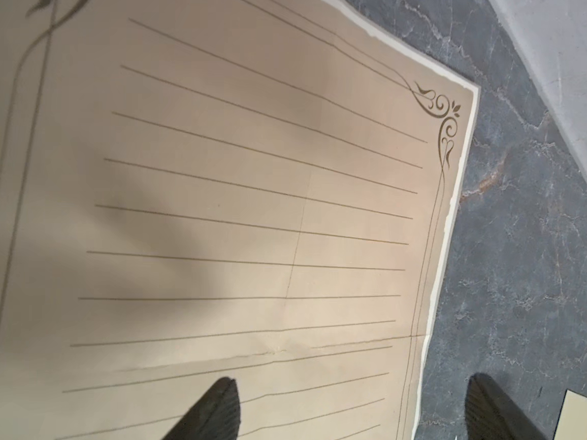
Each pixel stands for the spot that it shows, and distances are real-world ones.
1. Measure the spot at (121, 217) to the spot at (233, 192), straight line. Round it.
~3 cm
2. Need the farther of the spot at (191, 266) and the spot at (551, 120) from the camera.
The spot at (551, 120) is deeper.
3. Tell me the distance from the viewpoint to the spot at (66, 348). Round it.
About 11 cm from the camera.
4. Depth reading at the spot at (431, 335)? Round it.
Its depth is about 18 cm.
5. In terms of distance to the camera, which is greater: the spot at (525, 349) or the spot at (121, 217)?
The spot at (525, 349), it's more distant.
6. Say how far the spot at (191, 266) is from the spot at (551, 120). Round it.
The distance is about 25 cm.
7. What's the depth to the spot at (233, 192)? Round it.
12 cm, roughly.
